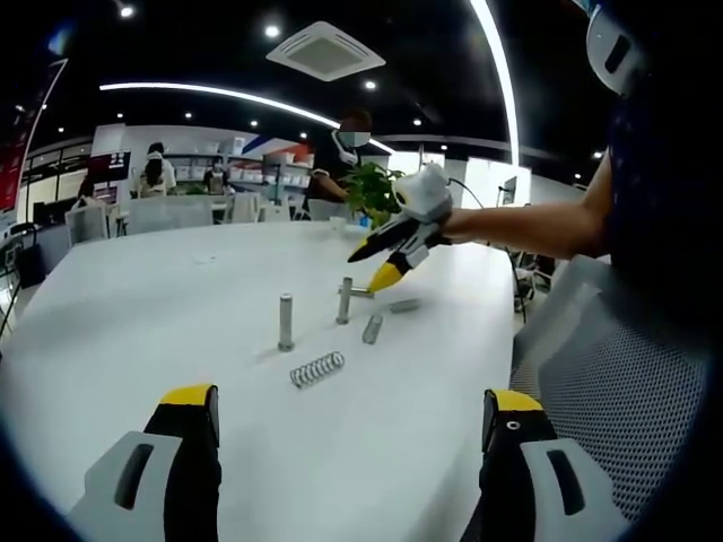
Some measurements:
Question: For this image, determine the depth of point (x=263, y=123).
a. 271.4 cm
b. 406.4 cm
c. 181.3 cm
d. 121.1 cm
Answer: b

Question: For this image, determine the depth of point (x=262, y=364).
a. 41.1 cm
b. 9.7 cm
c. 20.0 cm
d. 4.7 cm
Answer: c

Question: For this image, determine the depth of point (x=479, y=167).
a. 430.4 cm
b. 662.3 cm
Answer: a

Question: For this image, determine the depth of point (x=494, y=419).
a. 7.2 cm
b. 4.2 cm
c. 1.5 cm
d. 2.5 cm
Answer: a

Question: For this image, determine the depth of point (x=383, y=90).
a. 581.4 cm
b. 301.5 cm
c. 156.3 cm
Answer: b

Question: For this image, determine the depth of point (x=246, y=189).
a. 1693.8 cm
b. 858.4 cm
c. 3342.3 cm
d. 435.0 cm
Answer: d

